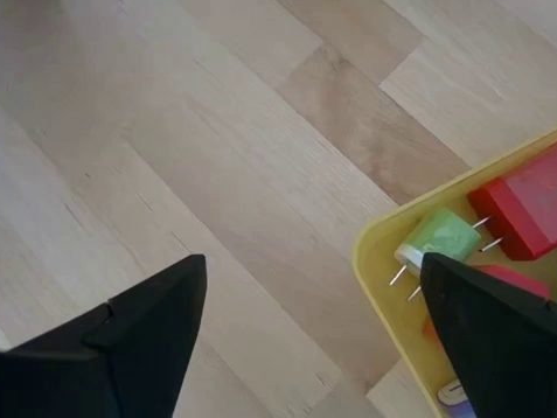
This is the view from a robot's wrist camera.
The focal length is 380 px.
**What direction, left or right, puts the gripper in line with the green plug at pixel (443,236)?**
Right.

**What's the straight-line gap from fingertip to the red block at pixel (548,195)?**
I'd put it at 6.0in.

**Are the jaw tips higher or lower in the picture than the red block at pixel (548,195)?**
The jaw tips are lower in the picture.

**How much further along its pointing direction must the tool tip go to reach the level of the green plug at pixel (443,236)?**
About 3.2in along the axis.

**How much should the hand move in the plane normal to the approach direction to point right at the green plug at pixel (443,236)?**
You'd move 2.8in to the right and 1.0in down.

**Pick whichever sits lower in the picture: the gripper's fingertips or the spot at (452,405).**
The spot at (452,405) is lower in the picture.

